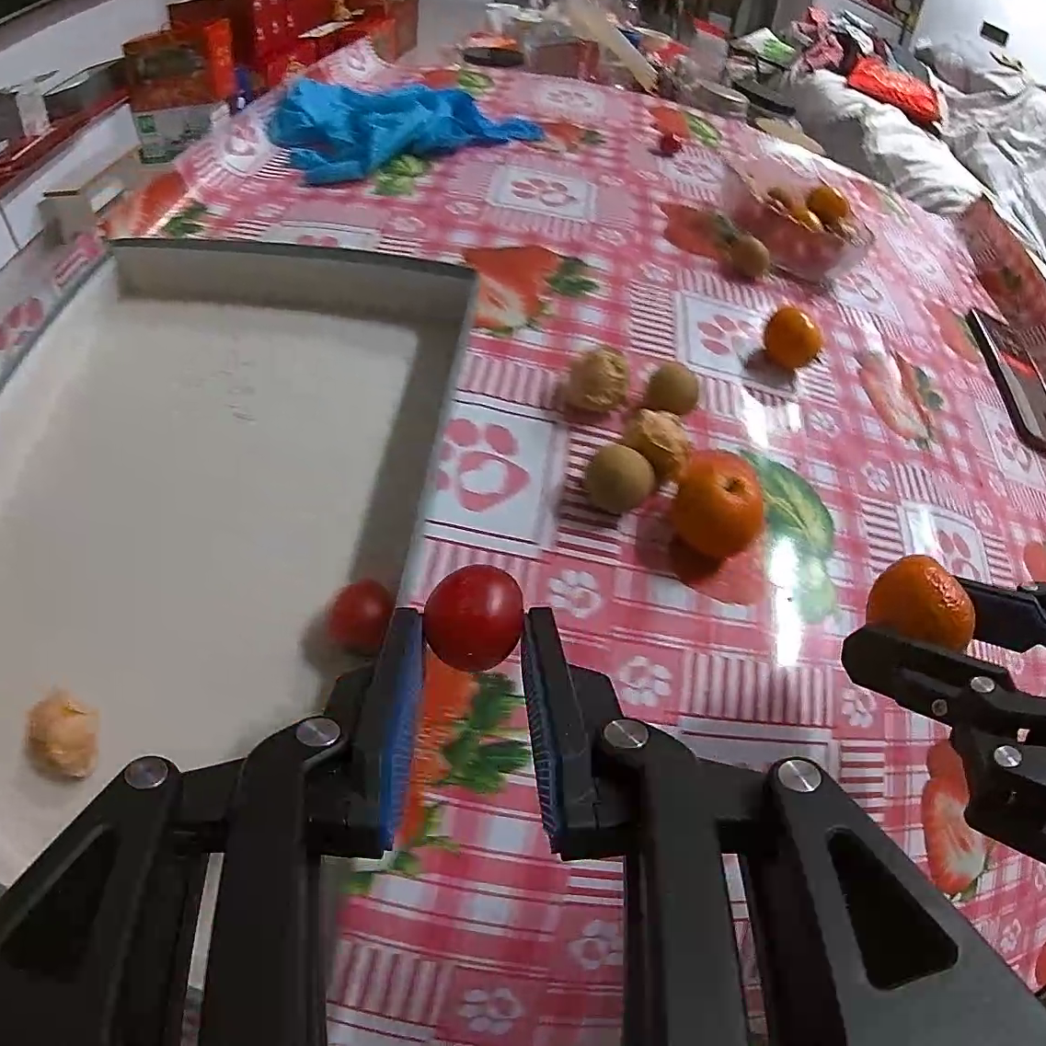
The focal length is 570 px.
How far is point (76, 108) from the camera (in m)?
1.138
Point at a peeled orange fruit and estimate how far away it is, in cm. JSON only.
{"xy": [64, 736], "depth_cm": 12.9}
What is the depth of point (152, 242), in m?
0.247
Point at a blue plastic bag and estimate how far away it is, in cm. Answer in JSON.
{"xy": [377, 127], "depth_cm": 35.2}
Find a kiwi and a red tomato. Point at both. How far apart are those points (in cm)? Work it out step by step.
Kiwi: pixel (750, 256), depth ≈ 31.4 cm
Red tomato: pixel (474, 616), depth ≈ 11.3 cm
Offset across the image ≈ 24.6 cm
Depth offset = 31.4 − 11.3 = 20.1 cm
Total distance = √(offset across the image² + depth offset²) = √(24.6² + 20.1²) = 31.8 cm
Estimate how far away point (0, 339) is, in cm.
20.7
